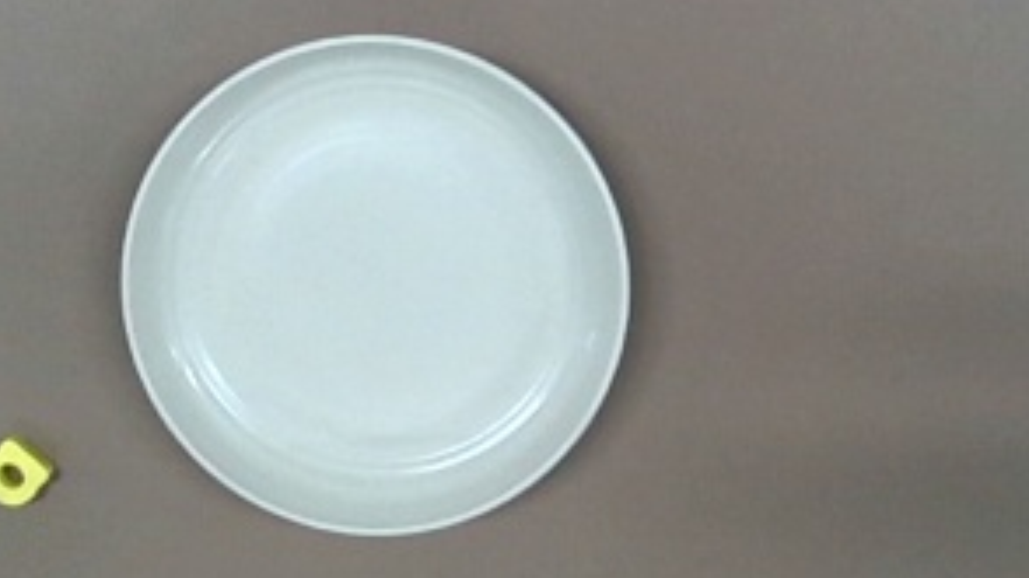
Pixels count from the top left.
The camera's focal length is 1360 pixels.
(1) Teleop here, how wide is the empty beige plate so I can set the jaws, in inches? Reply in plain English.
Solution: 8 inches or so.
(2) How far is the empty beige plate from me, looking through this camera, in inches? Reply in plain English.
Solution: 22 inches.
